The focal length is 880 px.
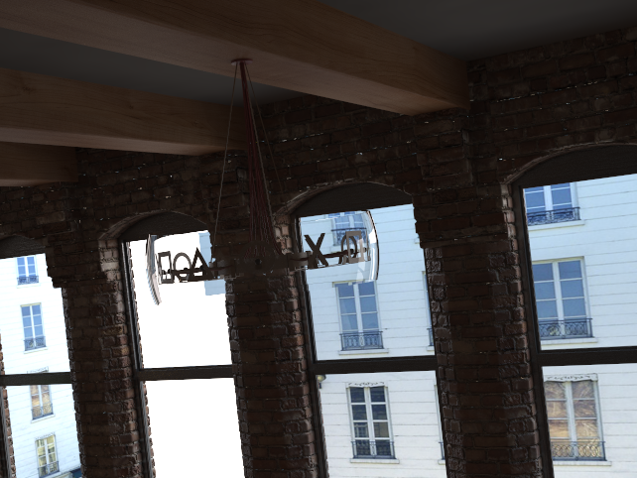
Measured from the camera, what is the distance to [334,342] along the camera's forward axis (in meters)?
5.59

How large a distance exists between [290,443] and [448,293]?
147 centimetres

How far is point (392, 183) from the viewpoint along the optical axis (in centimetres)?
509

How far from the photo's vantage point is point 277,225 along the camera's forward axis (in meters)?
2.69

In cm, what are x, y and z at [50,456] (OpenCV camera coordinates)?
(-208, 169, 682)

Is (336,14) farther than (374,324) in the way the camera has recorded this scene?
No

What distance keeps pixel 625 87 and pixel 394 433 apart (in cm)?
244

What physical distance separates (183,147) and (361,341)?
63.9 inches

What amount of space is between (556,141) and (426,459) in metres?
2.05

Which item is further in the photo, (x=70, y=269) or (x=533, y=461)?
(x=70, y=269)

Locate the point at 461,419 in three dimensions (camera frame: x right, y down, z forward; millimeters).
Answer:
(818, 1032, 4977)

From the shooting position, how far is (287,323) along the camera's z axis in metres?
5.59

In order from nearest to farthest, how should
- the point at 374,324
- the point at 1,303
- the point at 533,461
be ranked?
1. the point at 533,461
2. the point at 374,324
3. the point at 1,303

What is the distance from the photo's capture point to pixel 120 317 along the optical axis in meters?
6.32

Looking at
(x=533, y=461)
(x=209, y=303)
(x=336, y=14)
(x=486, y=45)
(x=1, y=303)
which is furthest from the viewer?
(x=1, y=303)

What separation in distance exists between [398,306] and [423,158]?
3.37 feet

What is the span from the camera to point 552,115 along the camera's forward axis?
15.2 ft

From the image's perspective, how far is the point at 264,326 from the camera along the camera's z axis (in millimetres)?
5613

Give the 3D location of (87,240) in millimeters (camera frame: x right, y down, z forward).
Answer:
(-1634, 11, 6268)

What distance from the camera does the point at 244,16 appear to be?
115 inches

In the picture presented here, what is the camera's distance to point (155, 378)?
6.27 m

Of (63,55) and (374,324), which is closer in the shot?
(63,55)

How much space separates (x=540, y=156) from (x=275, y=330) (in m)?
2.00
